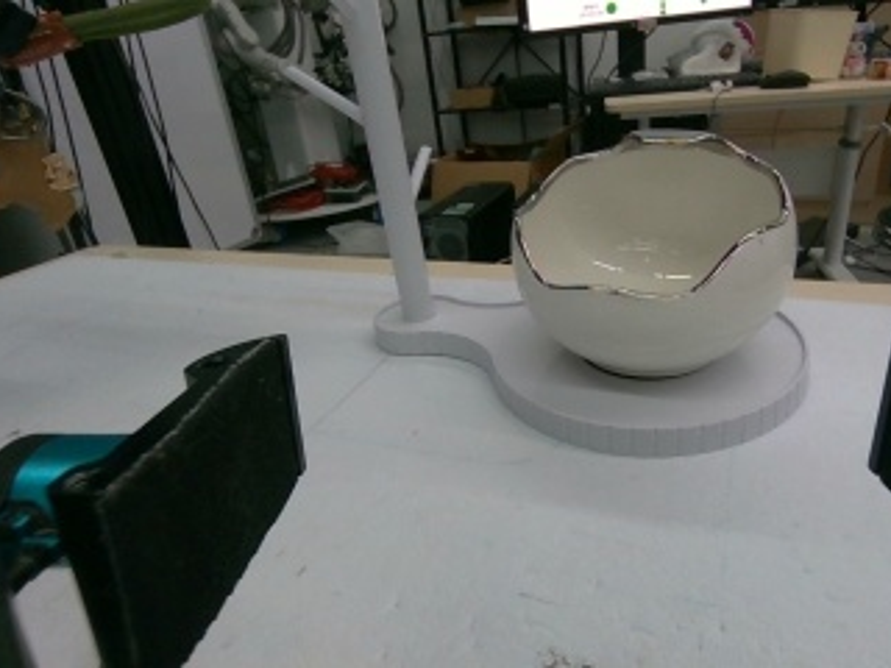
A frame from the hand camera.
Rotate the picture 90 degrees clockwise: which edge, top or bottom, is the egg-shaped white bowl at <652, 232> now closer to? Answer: bottom
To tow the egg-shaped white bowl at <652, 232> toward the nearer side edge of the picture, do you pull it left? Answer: no
